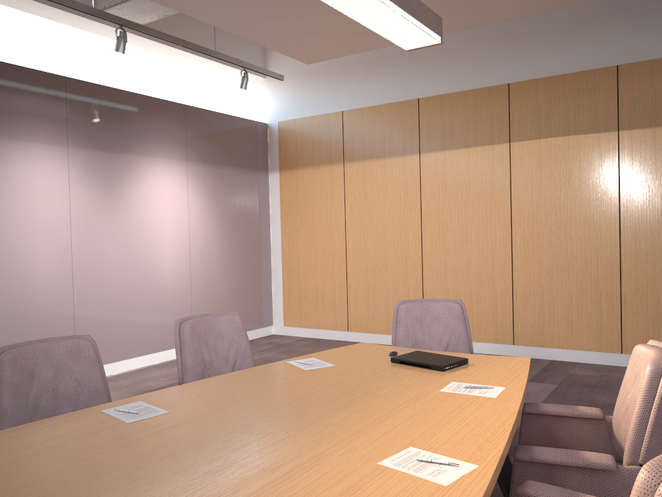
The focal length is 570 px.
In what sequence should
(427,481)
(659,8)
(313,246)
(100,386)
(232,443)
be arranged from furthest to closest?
(313,246) > (659,8) > (100,386) > (232,443) > (427,481)

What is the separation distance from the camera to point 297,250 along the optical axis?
8017mm

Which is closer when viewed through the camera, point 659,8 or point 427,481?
point 427,481

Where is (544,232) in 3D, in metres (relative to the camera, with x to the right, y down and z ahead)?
(2.31, -0.17, 6.20)

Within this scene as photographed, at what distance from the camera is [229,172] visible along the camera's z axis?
24.8 feet

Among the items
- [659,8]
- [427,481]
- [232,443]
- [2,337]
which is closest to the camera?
[427,481]

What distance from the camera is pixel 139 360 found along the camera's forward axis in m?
6.35

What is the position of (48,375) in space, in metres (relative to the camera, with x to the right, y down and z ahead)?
(-1.29, 0.58, 2.63)

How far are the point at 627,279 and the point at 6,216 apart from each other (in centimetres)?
597

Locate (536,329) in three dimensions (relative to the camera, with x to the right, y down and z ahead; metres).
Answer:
(2.25, 0.88, 6.28)

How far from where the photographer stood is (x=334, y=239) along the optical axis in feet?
25.2

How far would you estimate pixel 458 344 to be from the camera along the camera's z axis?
3.79m

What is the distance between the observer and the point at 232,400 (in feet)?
7.60

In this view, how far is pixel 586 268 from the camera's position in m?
5.98

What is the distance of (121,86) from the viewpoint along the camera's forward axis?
21.5 ft

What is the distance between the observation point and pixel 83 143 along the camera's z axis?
5.80 metres

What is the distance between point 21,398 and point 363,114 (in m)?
5.70

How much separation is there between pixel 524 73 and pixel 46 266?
532cm

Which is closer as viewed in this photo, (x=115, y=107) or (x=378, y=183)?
(x=115, y=107)

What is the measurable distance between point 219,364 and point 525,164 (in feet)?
14.2

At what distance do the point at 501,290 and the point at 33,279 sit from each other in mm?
4833

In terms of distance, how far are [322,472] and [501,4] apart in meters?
3.85

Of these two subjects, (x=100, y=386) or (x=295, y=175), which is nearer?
(x=100, y=386)
